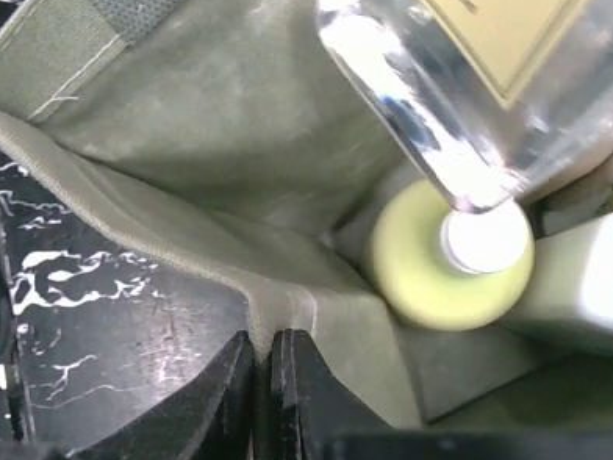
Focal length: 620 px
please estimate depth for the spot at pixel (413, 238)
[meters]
0.281 meters.
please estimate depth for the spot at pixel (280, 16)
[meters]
0.199 meters.
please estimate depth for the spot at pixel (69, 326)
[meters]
0.401 meters.
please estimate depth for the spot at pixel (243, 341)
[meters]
0.132 meters.
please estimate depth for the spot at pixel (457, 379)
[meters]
0.389 meters.
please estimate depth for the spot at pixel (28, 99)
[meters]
0.167 meters.
